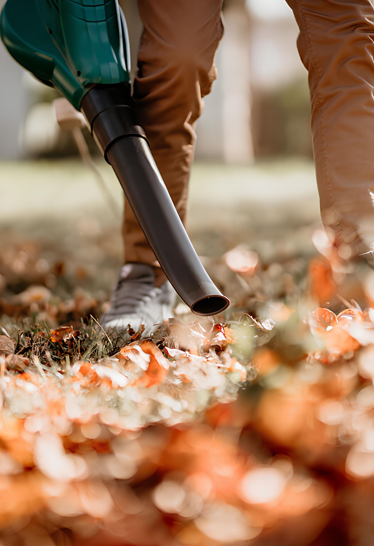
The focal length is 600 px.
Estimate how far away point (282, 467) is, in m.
0.631
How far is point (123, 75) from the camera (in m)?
1.082
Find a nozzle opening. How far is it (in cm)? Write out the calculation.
Position in the image: (210, 305)
Edges: (191, 309), (229, 302)
Apparent size = √((229 - 191)² + (309 - 302)²) = 39 px
Actual size ≈ 6.2 cm
Depth = focal length × actual size / apparent size = 600 × 6.2 / 39 = 95.4 cm
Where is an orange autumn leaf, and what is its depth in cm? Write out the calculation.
Position in the image: (153, 366)
Edges: (151, 386), (152, 341)
Apparent size = √((152 - 151)² + (386 - 341)²) = 45 px
Actual size ≈ 6.2 cm
Depth = focal length × actual size / apparent size = 600 × 6.2 / 45 = 82.7 cm
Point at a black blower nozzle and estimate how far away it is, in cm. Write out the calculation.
Position in the image: (149, 195)
Edges: (95, 85), (208, 314)
Apparent size = √((208 - 95)² + (314 - 85)²) = 255 px
Actual size ≈ 43.6 cm
Depth = focal length × actual size / apparent size = 600 × 43.6 / 255 = 102.6 cm
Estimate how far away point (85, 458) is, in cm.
64.8
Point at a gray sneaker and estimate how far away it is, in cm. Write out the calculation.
Position in the image: (138, 301)
Edges: (106, 330), (167, 280)
Apparent size = √((167 - 106)² + (330 - 280)²) = 79 px
Actual size ≈ 17.2 cm
Depth = focal length × actual size / apparent size = 600 × 17.2 / 79 = 130.6 cm
